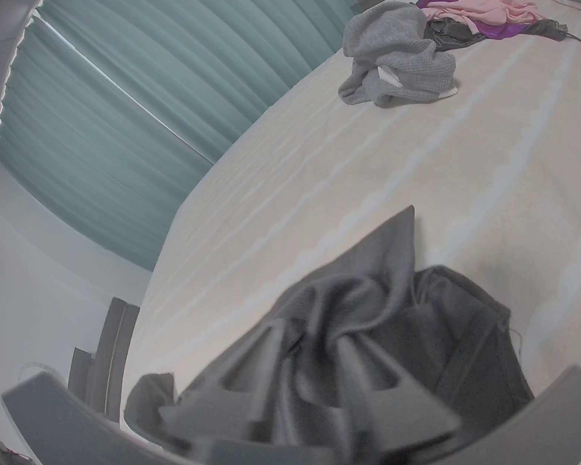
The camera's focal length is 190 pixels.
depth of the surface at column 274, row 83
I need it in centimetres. Approx. 109.3 cm
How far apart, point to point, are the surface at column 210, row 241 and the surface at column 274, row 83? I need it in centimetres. Approx. 124.4 cm
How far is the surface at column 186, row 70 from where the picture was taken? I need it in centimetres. Approx. 92.0 cm
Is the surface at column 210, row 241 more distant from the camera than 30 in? No
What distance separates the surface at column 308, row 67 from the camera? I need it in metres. Approx. 1.040 m
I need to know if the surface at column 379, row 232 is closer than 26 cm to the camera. Yes
